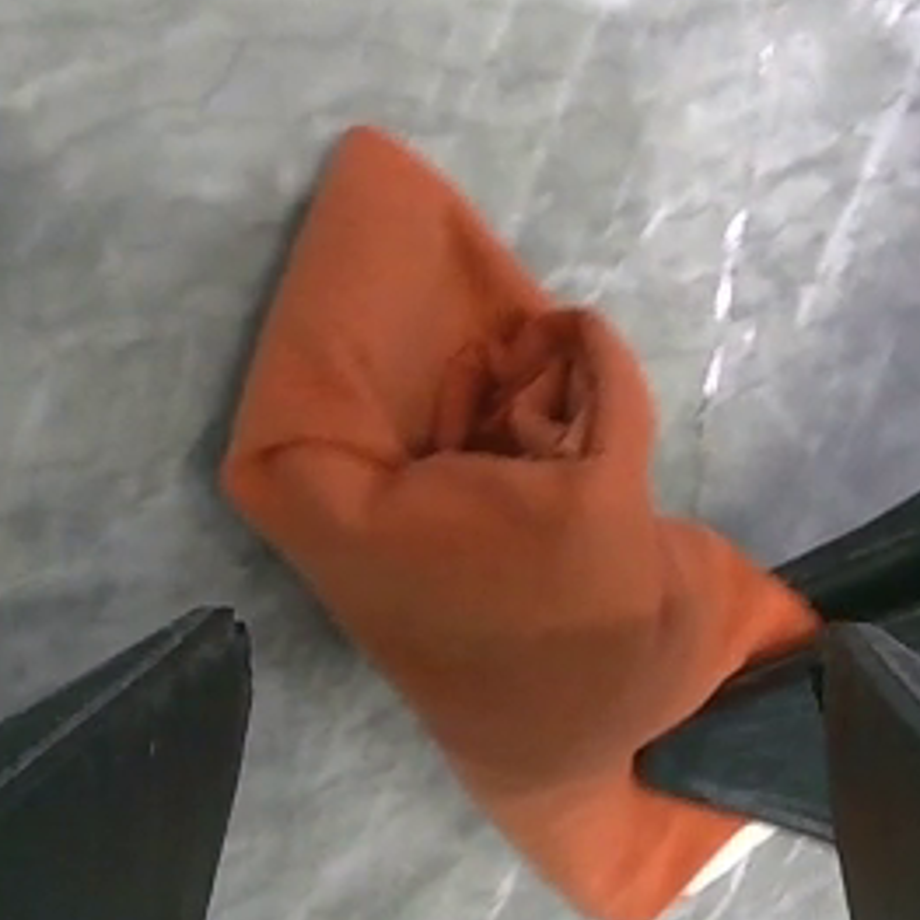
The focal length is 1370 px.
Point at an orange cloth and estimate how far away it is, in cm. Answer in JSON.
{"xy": [439, 449], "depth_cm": 18.0}
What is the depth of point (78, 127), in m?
0.151
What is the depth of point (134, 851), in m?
0.114
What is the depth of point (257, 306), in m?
0.171
